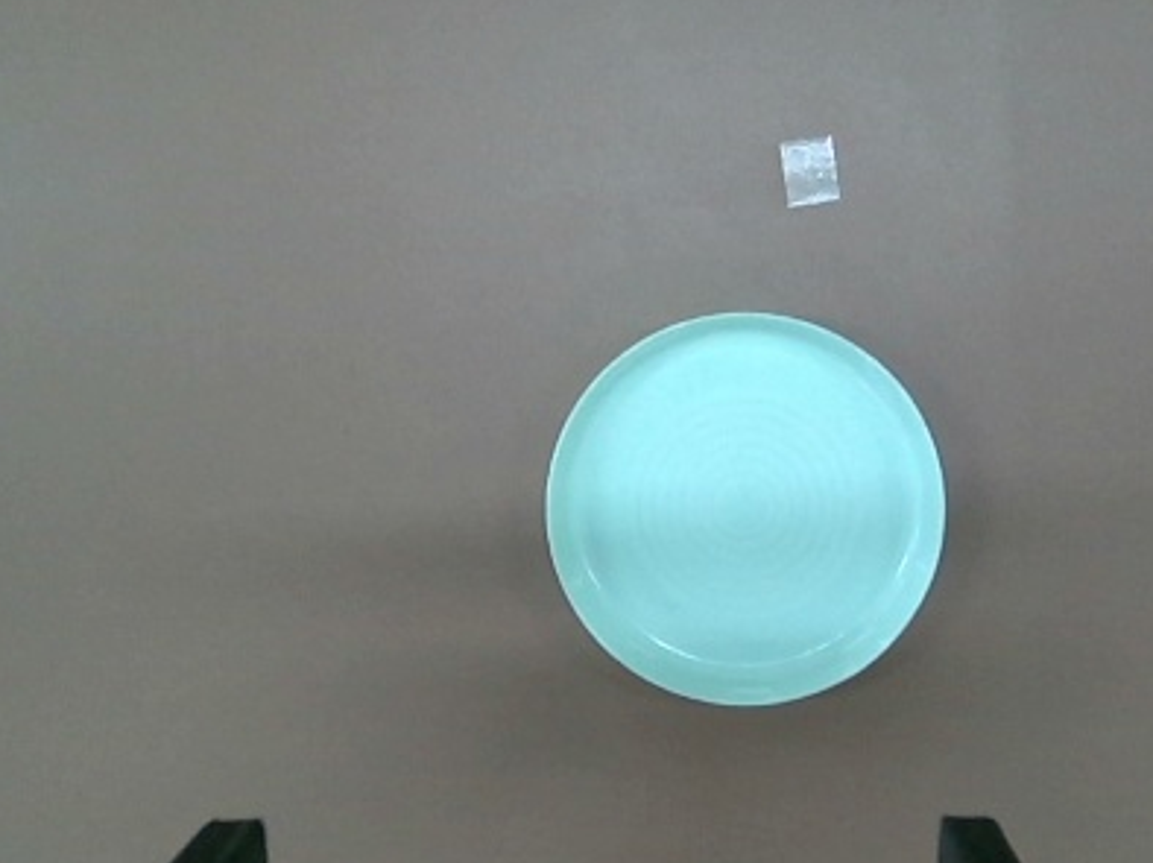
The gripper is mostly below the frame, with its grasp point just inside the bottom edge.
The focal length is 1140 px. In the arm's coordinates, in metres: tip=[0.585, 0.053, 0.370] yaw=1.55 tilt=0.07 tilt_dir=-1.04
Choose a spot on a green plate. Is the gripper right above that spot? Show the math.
Green plate: at (747, 492)
Spot straight below the gripper: (700, 452)
Error right in the picture ≈ 0.021 m
Error up in the picture ≈ -0.020 m
Picture right, in the arm's axes = (cos(yaw), sin(yaw)) = (cos(1.55), sin(1.55)) = (0.021, 1.000)
Picture up, in the arm's axes = (-sin(yaw), cos(yaw)) = (-1.000, 0.021)
Move = error right × picture right + error up × picture up = 0.021 × (0.021, 1.000) + (-0.020) × (-1.000, 0.021) = (0.020, 0.021) m
Goal = tip + move = (0.585, 0.053) + (0.020, 0.021) = (0.605, 0.074) m
Distance to move = √(0.020² + 0.021²) = 0.029 m
Lined up (within 0.02 m)? 0.029 ≥ 0.02, so no
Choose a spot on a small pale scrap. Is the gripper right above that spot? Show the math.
Small pale scrap: at (806, 156)
Spot straight below the gripper: (700, 452)
Error right in the picture ≈ 0.049 m
Error up in the picture ≈ 0.135 m
Picture right, in the arm's axes = (cos(yaw), sin(yaw)) = (cos(1.55), sin(1.55)) = (0.021, 1.000)
Picture up, in the arm's axes = (-sin(yaw), cos(yaw)) = (-1.000, 0.021)
Move = error right × picture right + error up × picture up = 0.049 × (0.021, 1.000) + 0.135 × (-1.000, 0.021) = (-0.134, 0.052) m
Goal = tip + move = (0.585, 0.053) + (-0.134, 0.052) = (0.451, 0.105) m
Distance to move = √((-0.134)² + 0.052²) = 0.144 m
Lined up (within 0.02 m)? 0.144 ≥ 0.02, so no
